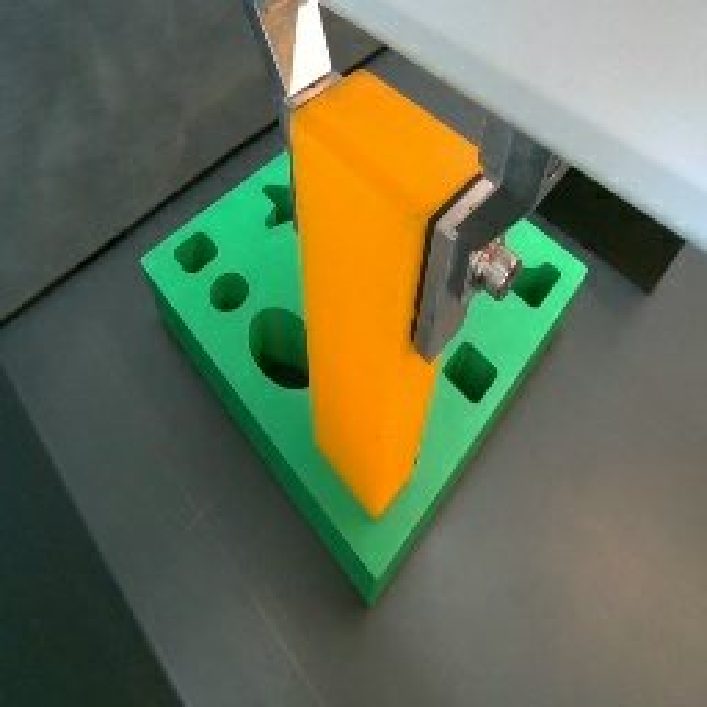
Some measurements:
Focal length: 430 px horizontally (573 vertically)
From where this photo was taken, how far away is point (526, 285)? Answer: approximately 32.4 cm
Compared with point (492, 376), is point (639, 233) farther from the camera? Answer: yes
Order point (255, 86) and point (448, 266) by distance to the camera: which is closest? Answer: point (448, 266)
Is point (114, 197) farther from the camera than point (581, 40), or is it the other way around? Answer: point (114, 197)
